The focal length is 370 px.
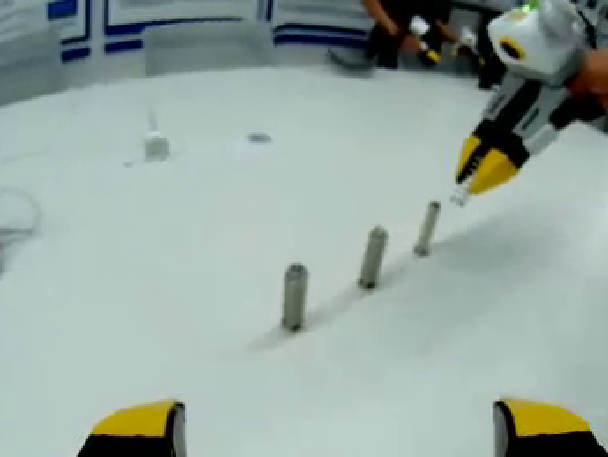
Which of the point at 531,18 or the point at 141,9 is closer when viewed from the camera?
the point at 531,18

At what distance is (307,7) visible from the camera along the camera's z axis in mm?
2192

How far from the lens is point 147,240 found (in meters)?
0.343

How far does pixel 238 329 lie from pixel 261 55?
1062mm

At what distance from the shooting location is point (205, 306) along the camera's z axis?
0.284 m

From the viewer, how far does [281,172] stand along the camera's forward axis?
48.8 centimetres

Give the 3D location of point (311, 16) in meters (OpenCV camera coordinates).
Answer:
(0.024, -1.430, 2.246)

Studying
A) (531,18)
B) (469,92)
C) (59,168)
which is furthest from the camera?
(469,92)

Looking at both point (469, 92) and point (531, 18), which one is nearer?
point (531, 18)

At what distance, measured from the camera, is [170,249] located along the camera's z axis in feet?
1.101

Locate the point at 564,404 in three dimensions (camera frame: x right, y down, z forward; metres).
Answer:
(0.200, 0.139, 0.215)

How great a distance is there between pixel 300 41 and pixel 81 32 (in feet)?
4.662

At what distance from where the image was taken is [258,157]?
0.520 metres

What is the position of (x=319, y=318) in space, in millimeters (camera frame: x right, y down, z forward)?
(12, 70, 285)

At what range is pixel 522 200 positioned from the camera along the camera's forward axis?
507 millimetres

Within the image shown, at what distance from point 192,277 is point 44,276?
0.483 feet

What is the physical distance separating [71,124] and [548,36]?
0.751 m

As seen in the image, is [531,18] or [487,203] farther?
[487,203]

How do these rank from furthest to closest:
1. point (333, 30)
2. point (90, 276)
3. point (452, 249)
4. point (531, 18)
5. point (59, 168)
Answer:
point (333, 30) > point (59, 168) > point (452, 249) > point (90, 276) > point (531, 18)

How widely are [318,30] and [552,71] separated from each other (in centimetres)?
243.4

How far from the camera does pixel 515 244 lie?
401 millimetres

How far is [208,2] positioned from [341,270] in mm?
2118

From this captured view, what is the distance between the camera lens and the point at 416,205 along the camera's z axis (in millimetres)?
451
